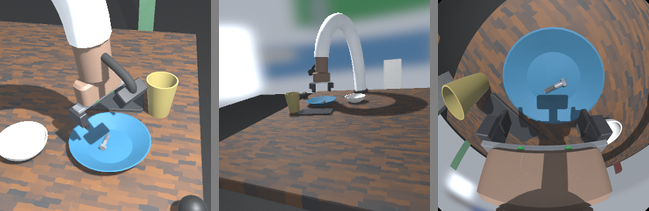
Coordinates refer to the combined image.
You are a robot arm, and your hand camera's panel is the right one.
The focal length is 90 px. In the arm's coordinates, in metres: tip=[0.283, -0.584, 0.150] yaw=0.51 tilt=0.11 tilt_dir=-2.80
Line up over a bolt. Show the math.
Bolt: pixel (556, 85)
Spot straight below the gripper: (548, 93)
Gap right in the image ≈ 0.013 m
Gap up in the image ≈ 0.018 m
Image right, in the arm's axes = (cos(yaw), sin(yaw)) = (cos(0.51), sin(0.51)) = (0.873, 0.488)
Image up, in the arm's axes = (-sin(yaw), cos(yaw)) = (-0.488, 0.873)
Move = gap right · image right + gap up · image up = 0.013 · (0.873, 0.488) + 0.018 · (-0.488, 0.873) = (0.003, 0.022) m
Target = tip + move = (0.283, -0.584) + (0.003, 0.022) = (0.286, -0.562) m
Distance to move = √(0.003² + 0.022²) = 0.022 m
Lined up already (within 0.02 m)? 0.022 ≥ 0.02, so no
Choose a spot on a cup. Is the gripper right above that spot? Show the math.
Cup: pixel (464, 94)
Spot straight below the gripper: (548, 93)
Gap right in the image ≈ -0.115 m
Gap up in the image ≈ 0.031 m
Image right, in the arm's axes = (cos(yaw), sin(yaw)) = (cos(0.51), sin(0.51)) = (0.873, 0.488)
Image up, in the arm's axes = (-sin(yaw), cos(yaw)) = (-0.488, 0.873)
Move = gap right · image right + gap up · image up = -0.115 · (0.873, 0.488) + 0.031 · (-0.488, 0.873) = (-0.116, -0.029) m
Target = tip + move = (0.283, -0.584) + (-0.116, -0.029) = (0.167, -0.613) m
Distance to move = √((-0.116)² + (-0.029)²) = 0.120 m
Lined up (within 0.02 m)? 0.120 ≥ 0.02, so no
